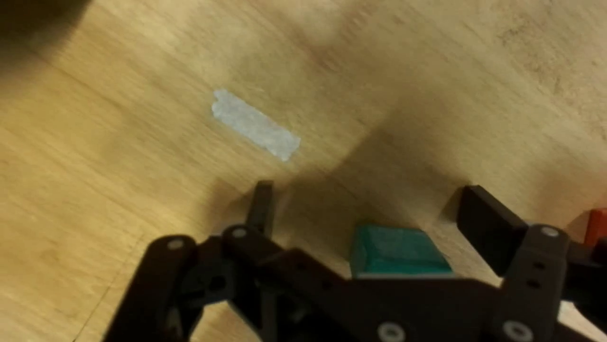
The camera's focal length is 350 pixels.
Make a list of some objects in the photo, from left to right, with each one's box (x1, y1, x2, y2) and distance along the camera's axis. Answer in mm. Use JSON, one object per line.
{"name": "white tape strip", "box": [212, 89, 301, 162], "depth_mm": 150}
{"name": "green block", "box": [350, 225, 452, 278], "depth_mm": 141}

